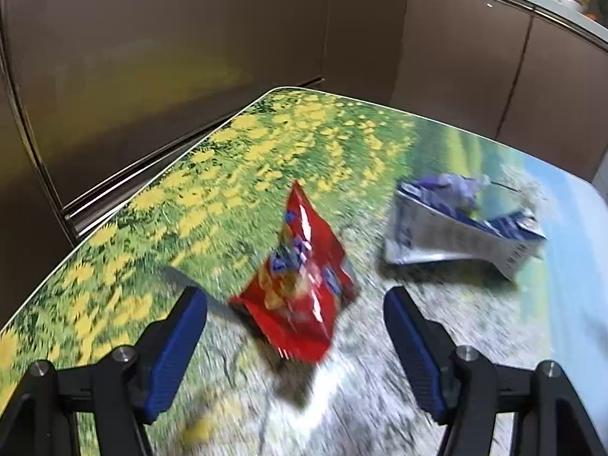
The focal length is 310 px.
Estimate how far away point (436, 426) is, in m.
0.134
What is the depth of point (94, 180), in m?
0.309
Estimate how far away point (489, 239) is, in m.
0.191
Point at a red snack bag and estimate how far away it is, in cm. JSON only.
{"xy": [300, 287], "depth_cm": 14.1}
